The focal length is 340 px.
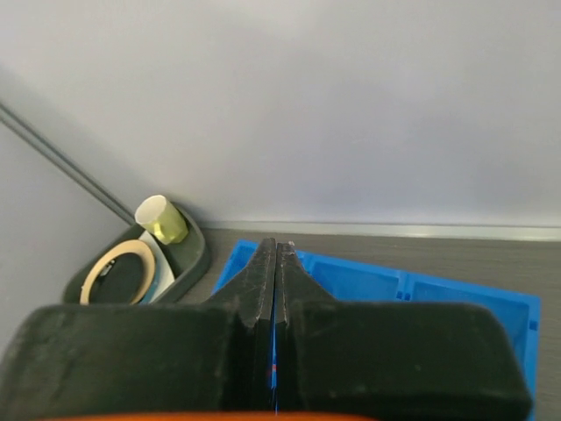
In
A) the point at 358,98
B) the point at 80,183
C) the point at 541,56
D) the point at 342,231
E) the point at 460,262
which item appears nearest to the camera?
the point at 541,56

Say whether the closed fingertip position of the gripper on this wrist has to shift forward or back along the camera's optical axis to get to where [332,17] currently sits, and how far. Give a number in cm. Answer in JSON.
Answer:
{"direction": "forward", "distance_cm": 23.5}

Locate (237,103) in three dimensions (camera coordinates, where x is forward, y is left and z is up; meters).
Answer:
(0.529, 0.069, 0.164)

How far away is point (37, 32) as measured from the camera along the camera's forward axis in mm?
514

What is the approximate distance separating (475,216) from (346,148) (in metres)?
0.26

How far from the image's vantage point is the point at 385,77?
0.43m

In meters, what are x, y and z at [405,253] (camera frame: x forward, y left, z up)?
(0.620, -0.224, -0.079)

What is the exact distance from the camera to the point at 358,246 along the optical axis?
0.66 metres

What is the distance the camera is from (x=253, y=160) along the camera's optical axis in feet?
2.07

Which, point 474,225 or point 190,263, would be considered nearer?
point 474,225

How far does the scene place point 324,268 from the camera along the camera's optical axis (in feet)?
1.81

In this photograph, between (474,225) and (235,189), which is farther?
(235,189)

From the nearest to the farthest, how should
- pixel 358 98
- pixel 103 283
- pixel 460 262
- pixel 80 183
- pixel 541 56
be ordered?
pixel 541 56
pixel 358 98
pixel 460 262
pixel 103 283
pixel 80 183

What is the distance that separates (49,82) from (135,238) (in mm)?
389

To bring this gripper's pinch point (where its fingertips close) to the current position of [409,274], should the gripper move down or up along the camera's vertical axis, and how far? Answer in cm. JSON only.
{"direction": "down", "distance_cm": 7.3}

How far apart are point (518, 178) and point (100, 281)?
830mm

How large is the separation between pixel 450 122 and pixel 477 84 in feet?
0.20

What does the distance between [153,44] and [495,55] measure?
43.3 cm

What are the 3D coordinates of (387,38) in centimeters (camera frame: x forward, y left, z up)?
(38.7, -12.0, 19.5)

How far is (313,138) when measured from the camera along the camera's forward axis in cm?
54.6

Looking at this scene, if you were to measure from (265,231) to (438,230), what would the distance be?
0.36 meters

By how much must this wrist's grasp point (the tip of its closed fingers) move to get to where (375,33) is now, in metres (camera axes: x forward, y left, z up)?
(0.237, -0.109, 0.218)

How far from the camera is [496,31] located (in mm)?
352

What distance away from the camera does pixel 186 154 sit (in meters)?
0.67

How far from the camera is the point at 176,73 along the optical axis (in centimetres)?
51.0

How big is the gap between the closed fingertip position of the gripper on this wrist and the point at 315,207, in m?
0.56

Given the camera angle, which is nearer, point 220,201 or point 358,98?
point 358,98
